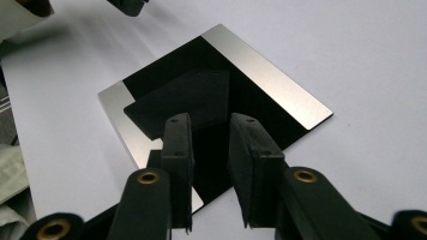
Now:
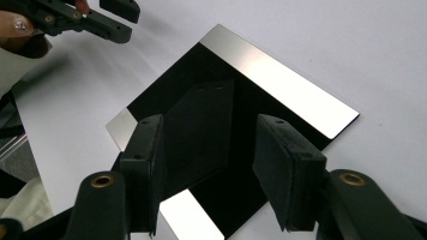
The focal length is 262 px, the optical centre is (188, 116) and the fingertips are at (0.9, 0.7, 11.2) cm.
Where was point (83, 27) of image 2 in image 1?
out of view
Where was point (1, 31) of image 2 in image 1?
out of view
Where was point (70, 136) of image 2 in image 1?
[57, 99]
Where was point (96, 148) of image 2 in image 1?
[84, 113]
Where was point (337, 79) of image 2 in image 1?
[318, 83]
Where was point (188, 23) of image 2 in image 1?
[192, 19]
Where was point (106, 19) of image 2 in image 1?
out of view
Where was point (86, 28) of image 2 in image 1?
out of view
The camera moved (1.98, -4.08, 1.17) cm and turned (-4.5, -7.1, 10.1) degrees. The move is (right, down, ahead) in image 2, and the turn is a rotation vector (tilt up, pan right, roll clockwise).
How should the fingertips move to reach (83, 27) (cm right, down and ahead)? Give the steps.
Same point in image 1: out of view, so can't triangulate
Depth by eye: about 24.6 cm
Right of the camera = (x - centre x) * depth / focal length = (83 - 188) * 24.6 / 262 = -9.9 cm
Down from the camera = (y - centre y) * depth / focal length = (27 - 116) * 24.6 / 262 = -8.4 cm
Offset = (right, down, depth) - fingertips = (-9.9, -8.4, 24.6) - (0.9, 0.7, 11.2) = (-10.8, -9.1, 13.4) cm
Between the fingers? no
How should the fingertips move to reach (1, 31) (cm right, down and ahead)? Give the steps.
Same point in image 1: out of view, so can't triangulate
Depth by eye: about 24.3 cm
Right of the camera: about -17.5 cm
Down from the camera: about -7.9 cm
Offset = (right, down, depth) - fingertips = (-17.5, -7.9, 24.3) - (0.9, 0.7, 11.2) = (-18.4, -8.6, 13.1) cm
Between the fingers? no
